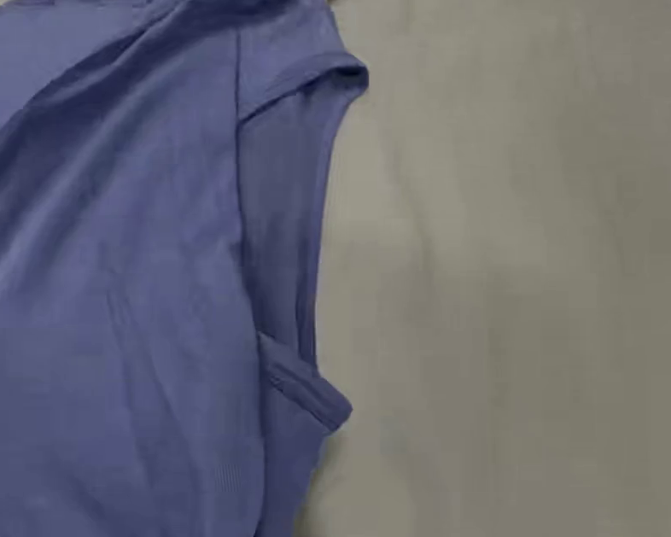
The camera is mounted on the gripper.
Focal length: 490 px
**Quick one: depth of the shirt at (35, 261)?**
197mm.

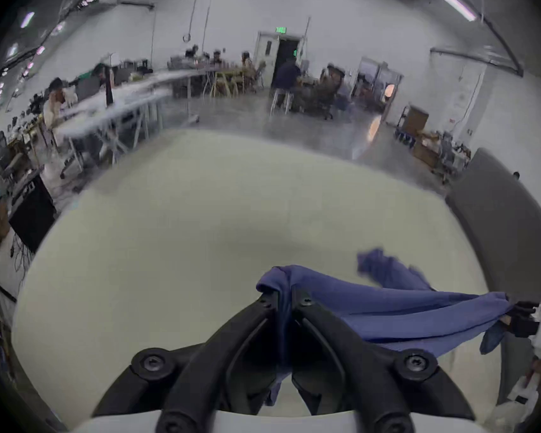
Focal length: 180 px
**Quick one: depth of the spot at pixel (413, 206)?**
724mm.

